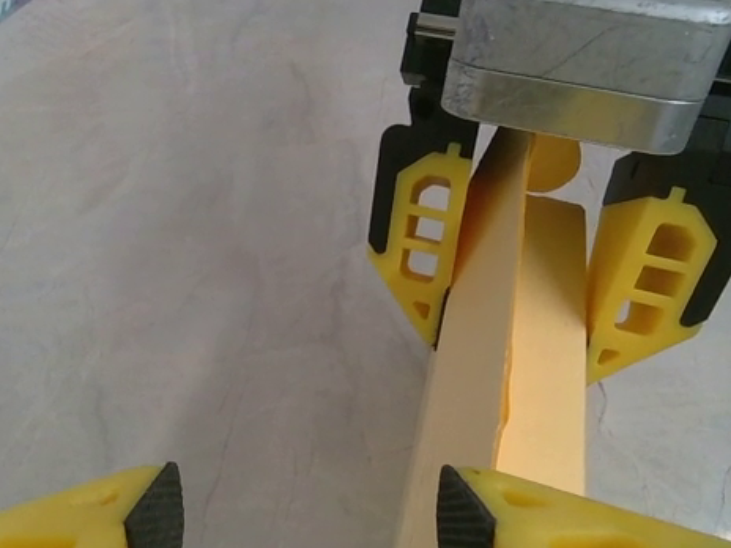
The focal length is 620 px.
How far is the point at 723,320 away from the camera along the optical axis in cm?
32.1

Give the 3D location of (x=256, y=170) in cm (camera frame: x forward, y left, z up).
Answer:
(37.1, 6.7, 6.3)

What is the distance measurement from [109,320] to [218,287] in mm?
56

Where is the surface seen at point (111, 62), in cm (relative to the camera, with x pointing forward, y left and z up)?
(43.9, 18.8, 15.7)

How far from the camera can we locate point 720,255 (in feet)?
0.552

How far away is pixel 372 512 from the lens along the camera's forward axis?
9.63 inches

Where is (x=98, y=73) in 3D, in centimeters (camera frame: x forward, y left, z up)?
(42.9, 19.4, 14.6)

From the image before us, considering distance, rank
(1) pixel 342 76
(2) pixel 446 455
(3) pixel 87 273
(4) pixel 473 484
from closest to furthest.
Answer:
1. (4) pixel 473 484
2. (2) pixel 446 455
3. (3) pixel 87 273
4. (1) pixel 342 76

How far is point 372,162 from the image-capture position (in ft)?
1.253

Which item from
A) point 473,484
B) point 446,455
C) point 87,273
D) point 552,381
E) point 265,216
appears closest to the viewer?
point 473,484

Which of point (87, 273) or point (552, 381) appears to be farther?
point (87, 273)

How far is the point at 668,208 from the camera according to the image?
166 mm

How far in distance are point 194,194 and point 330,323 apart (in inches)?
4.73

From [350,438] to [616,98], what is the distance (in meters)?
0.191

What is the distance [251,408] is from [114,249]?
12.4cm

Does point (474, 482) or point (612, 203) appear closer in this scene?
point (474, 482)

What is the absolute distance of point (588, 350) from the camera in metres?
0.186

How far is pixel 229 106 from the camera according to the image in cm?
41.2

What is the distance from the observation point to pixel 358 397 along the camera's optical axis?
0.277 metres

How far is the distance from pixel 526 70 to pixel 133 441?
8.63 inches

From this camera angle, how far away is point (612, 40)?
0.105 metres

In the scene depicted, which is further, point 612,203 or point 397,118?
point 397,118

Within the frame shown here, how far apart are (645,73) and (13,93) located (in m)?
0.432
